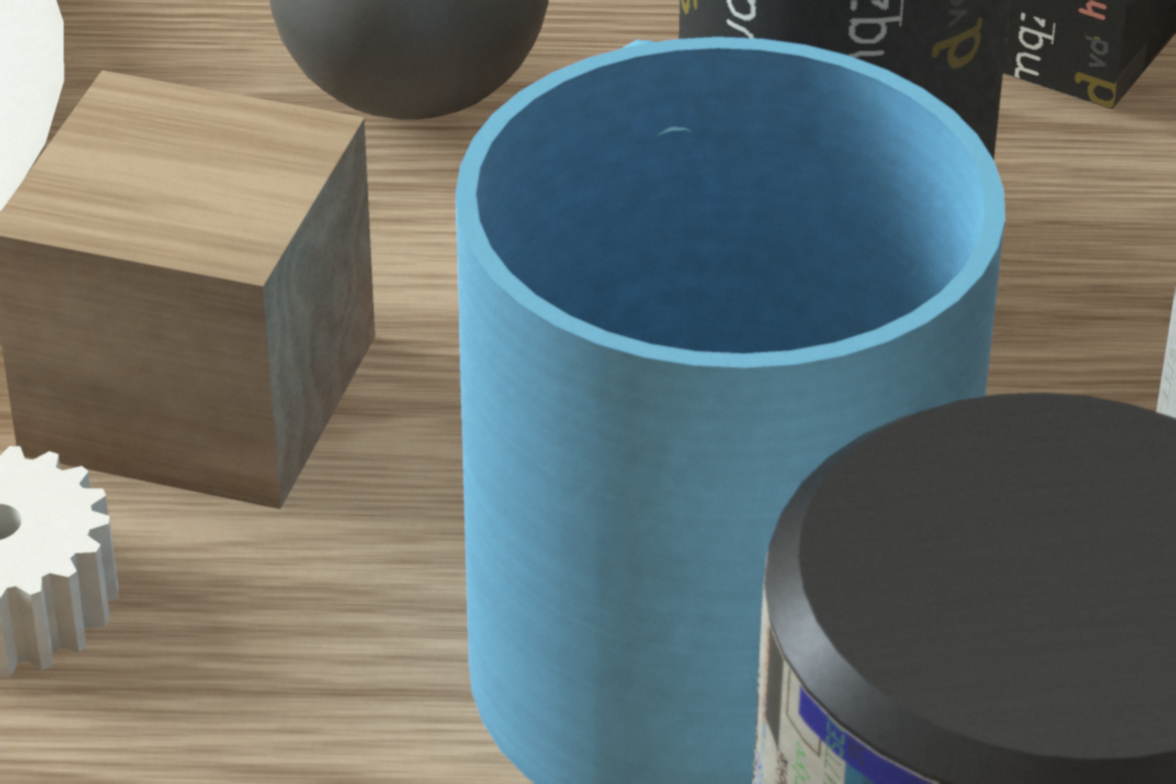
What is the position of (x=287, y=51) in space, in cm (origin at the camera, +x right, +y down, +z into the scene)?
(-6.3, -7.1, 68.1)

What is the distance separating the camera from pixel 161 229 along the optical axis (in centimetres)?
55.2

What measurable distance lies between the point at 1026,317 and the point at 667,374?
178mm

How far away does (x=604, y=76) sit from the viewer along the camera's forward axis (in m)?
0.51

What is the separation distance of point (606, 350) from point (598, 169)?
71mm

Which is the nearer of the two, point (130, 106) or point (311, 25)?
point (130, 106)

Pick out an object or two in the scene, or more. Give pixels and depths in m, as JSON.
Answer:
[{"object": "block", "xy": [186, 286], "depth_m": 0.545}]

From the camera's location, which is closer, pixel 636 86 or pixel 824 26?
pixel 636 86

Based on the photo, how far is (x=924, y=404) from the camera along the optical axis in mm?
469

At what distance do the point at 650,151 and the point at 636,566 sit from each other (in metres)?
0.08

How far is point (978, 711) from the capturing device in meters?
0.38

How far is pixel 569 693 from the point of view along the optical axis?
1.650 feet

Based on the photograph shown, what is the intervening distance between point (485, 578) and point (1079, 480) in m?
0.12

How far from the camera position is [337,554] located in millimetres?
564

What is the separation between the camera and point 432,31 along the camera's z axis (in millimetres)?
627

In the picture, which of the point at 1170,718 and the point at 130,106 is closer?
the point at 1170,718

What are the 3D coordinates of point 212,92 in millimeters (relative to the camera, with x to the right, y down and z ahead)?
(-67, -54, 583)

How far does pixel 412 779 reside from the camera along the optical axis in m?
0.52
